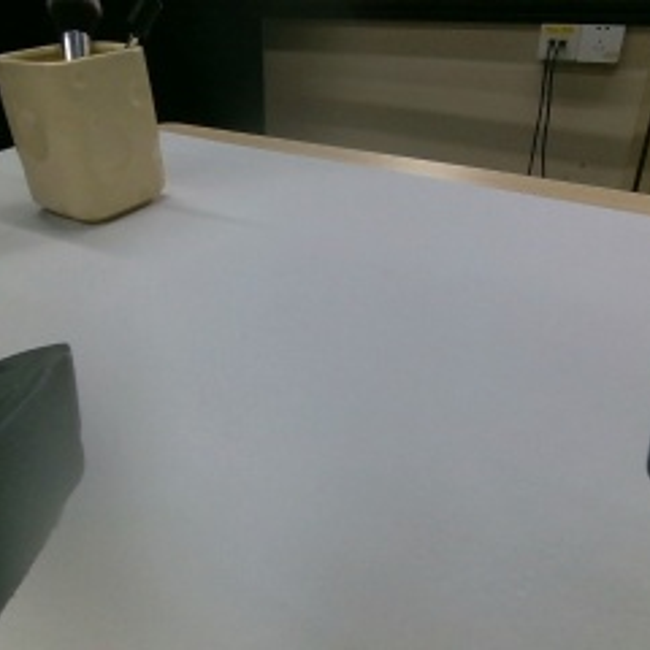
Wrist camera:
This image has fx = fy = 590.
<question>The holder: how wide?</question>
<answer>Best guess: 3.8 inches.</answer>
